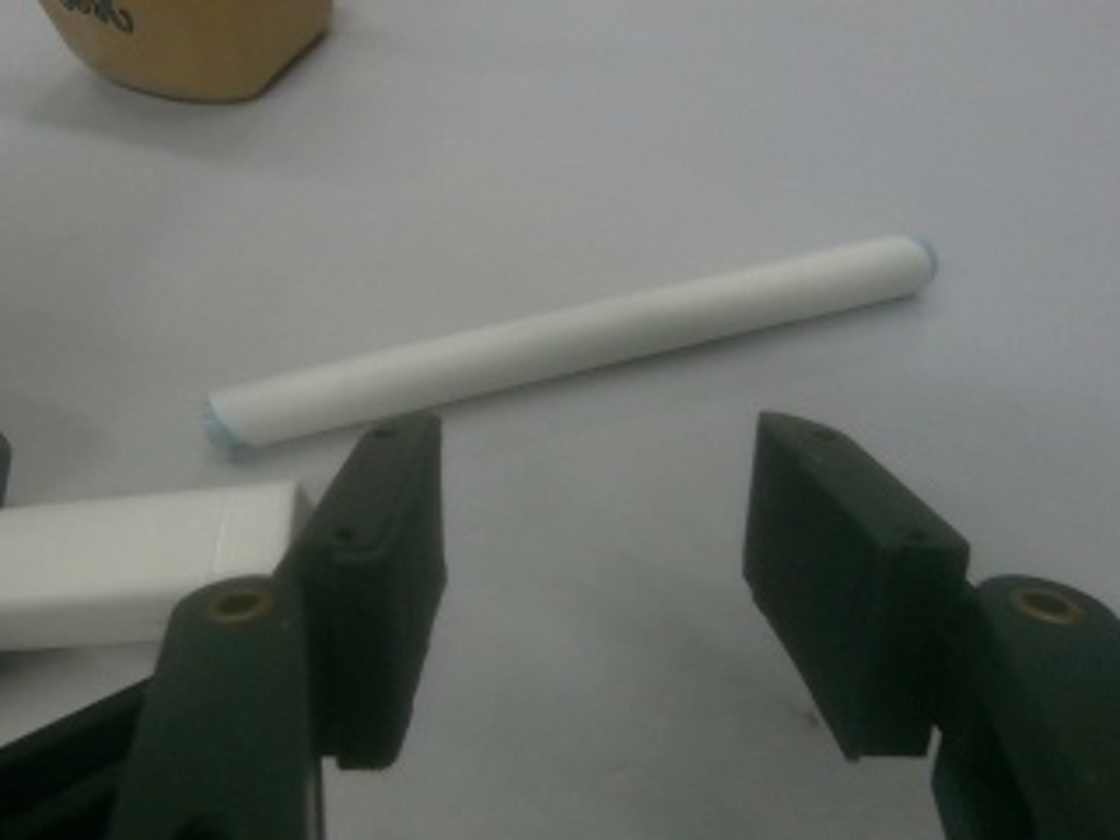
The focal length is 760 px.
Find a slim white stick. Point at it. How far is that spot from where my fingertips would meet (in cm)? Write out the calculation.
Where the fingertips would meet: at (591, 464), depth ≈ 11.2 cm
Slim white stick: at (498, 358), depth ≈ 14.7 cm
Forward = object depth - fingertip depth = 14.7 - 11.2 = 3.5 cm
Right of the fingertips ≈ -1.5 cm
Down from the fingertips ≈ -1.8 cm
Total distance = √(forward² + right² + down²) = √(3.5² + (-1.5)² + (-1.8)²) = 4.2 cm
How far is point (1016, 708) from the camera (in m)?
0.057
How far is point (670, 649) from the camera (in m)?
0.121
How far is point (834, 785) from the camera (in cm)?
10.8
